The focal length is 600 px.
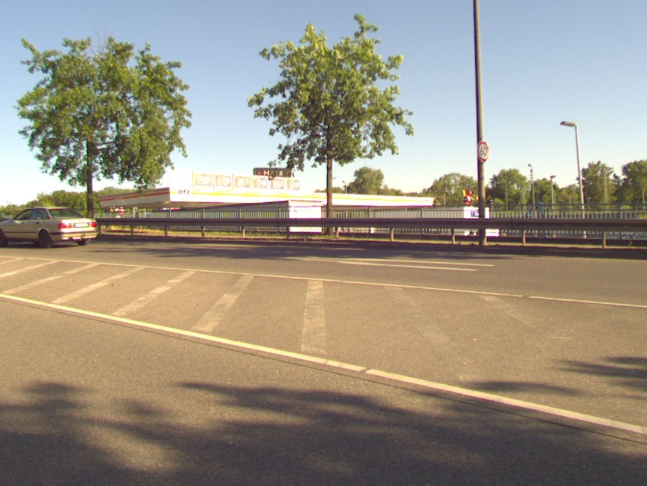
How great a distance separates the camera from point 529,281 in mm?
10728

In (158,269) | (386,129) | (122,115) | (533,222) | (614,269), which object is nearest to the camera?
(614,269)

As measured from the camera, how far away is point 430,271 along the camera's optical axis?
12.5 m

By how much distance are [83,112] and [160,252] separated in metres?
9.90

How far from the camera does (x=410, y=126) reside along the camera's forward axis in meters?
18.6

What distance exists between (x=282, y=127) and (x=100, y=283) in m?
9.56

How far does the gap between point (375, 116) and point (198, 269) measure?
29.4 ft

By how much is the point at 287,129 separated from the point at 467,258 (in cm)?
899

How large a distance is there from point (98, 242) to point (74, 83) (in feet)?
37.7

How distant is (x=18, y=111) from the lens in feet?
78.9

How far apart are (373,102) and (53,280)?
1327cm

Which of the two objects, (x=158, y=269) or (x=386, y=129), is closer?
(x=158, y=269)

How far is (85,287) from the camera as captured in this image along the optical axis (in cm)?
1077

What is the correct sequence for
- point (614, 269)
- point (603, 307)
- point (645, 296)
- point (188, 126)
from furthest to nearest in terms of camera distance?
point (188, 126), point (614, 269), point (645, 296), point (603, 307)

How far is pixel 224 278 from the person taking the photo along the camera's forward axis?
462 inches

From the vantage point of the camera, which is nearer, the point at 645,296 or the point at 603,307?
the point at 603,307

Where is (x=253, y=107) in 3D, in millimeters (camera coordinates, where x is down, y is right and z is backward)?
(-4147, -2221, -18624)

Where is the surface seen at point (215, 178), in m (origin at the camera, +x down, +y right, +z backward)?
(-4.26, -7.30, -40.26)

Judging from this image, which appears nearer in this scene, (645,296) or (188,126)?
(645,296)

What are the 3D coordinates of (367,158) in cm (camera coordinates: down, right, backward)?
(-283, 151, -2048)

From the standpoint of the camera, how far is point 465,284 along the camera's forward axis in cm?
1034

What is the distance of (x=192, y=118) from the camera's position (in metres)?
28.8

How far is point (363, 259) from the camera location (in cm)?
1531
